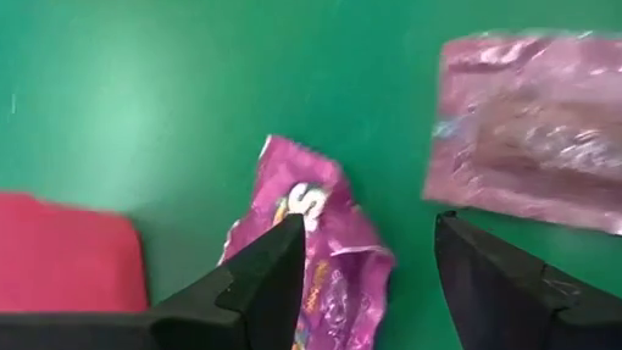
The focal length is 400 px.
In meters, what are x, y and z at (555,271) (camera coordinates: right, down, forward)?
(0.045, 0.018, 0.069)

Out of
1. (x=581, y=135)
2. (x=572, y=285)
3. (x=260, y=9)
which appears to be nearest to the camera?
(x=572, y=285)

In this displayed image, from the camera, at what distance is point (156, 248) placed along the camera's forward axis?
187mm

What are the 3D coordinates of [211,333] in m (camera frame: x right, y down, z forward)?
(-0.012, 0.019, 0.048)

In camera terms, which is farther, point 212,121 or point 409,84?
point 212,121

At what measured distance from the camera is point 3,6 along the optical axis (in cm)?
26.3

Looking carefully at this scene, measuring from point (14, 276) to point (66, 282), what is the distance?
0.059 ft

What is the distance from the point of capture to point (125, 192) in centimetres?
19.9

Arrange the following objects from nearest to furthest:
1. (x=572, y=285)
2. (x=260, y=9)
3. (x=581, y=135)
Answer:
(x=572, y=285) → (x=581, y=135) → (x=260, y=9)

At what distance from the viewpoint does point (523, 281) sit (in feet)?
0.22

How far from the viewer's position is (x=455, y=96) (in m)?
0.14

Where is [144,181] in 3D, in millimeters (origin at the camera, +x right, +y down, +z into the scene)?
(-80, 3, 194)

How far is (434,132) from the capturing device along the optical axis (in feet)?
0.45

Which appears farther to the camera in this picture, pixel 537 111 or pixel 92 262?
pixel 92 262

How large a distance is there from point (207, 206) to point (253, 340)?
12.0 centimetres

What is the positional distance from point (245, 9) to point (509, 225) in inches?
5.63

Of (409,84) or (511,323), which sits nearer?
(511,323)

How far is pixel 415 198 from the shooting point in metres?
0.14

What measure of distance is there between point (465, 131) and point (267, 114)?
81mm

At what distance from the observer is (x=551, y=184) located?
0.391 feet

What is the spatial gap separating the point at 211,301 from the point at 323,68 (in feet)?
0.39

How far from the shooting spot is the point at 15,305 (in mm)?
130

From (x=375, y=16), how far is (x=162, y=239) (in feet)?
0.44
